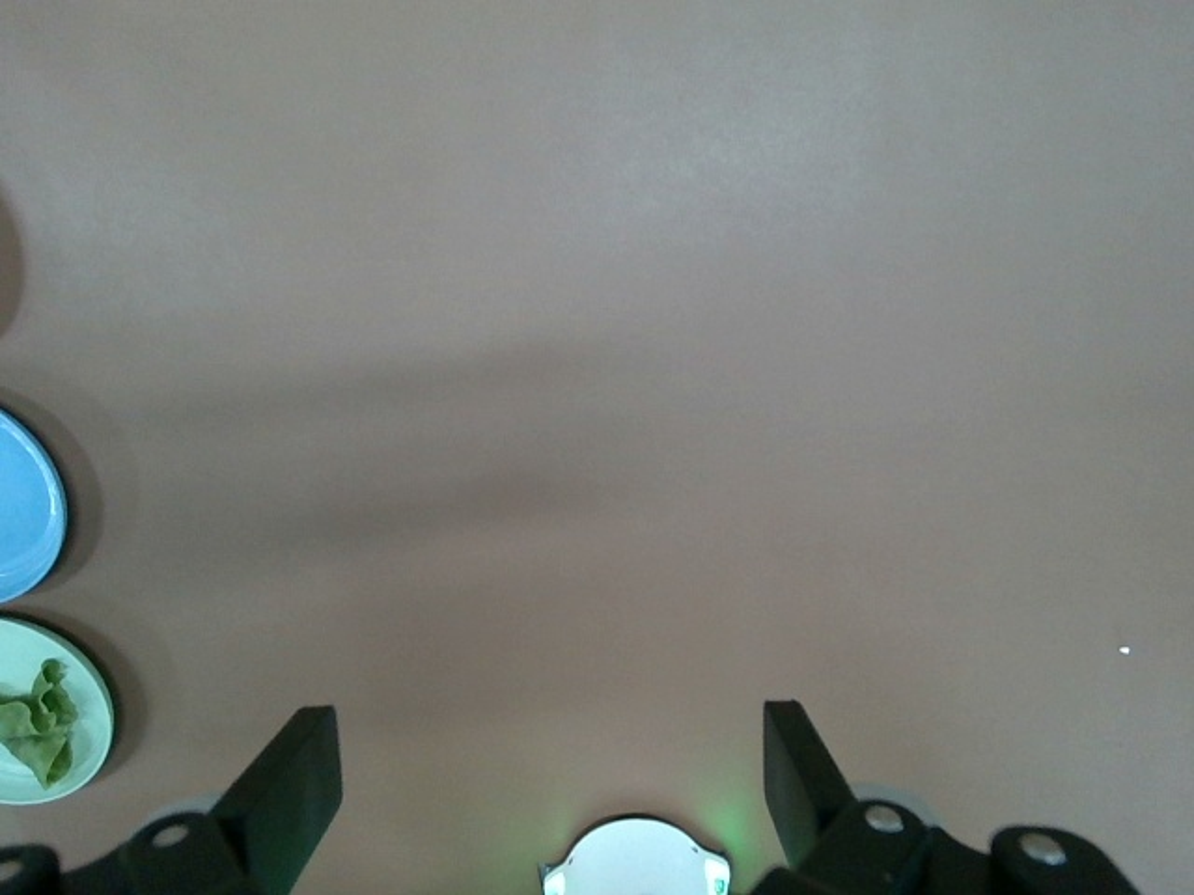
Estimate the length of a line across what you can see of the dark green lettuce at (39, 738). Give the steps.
Actual size ≈ 10.0 cm
Edges: (39, 675), (39, 780)
Size in the image = 780 - 675 = 105 px
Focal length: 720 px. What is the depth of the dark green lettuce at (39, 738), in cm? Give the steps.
Depth = focal length × actual size / size in the image = 720 × 10.0 / 105 = 68.6 cm
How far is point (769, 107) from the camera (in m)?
0.527
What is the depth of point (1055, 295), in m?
0.563
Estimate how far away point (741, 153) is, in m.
0.537
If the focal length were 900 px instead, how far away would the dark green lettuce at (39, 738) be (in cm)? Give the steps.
Depth = focal length × actual size / size in the image = 900 × 10.0 / 105 = 85.7 cm
